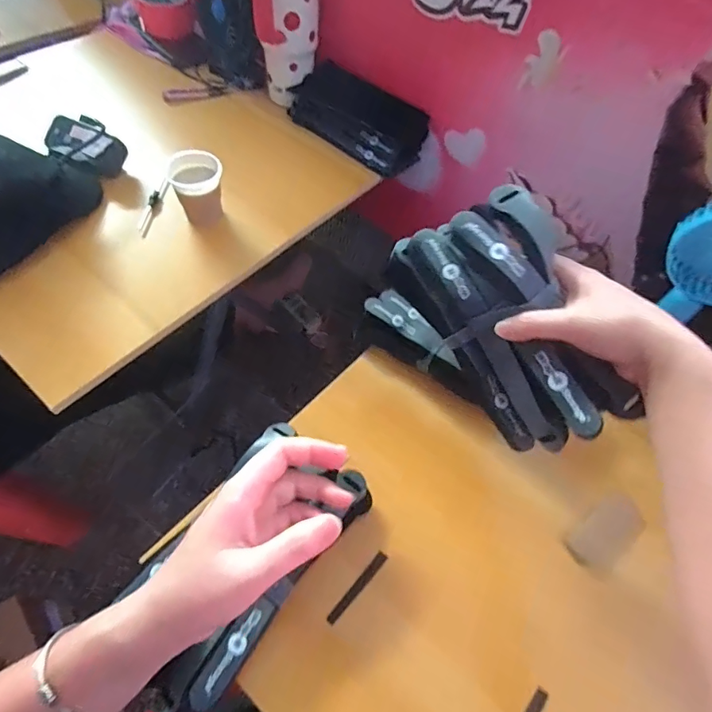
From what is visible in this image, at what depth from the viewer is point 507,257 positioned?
0.34 meters

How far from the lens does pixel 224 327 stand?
85.3 centimetres

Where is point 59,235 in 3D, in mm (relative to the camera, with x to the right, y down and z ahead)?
(-355, -144, 536)

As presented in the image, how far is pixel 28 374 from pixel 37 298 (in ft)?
0.34

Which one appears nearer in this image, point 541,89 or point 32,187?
point 32,187

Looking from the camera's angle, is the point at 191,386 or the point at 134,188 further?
the point at 191,386

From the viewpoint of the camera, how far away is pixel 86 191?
556mm

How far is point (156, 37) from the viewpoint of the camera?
0.85 m

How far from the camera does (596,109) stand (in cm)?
52.8

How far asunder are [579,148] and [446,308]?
1.173 feet

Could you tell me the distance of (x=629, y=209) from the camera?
0.56 meters

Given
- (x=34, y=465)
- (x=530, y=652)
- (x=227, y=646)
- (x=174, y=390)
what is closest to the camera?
(x=227, y=646)

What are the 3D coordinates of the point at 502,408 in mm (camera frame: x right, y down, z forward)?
(121, 43, 369)

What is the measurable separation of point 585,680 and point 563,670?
0.069 ft

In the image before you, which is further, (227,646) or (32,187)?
(32,187)

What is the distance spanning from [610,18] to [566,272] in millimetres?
350

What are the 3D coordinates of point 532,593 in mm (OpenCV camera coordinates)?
(195, 262, 494)

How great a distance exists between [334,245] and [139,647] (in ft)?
3.13

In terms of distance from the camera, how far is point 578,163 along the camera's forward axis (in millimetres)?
572

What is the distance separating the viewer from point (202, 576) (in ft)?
0.77

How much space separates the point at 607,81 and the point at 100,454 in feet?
3.77

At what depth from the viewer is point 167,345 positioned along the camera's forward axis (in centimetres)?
77.2

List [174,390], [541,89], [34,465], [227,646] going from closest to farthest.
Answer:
[227,646] → [541,89] → [174,390] → [34,465]
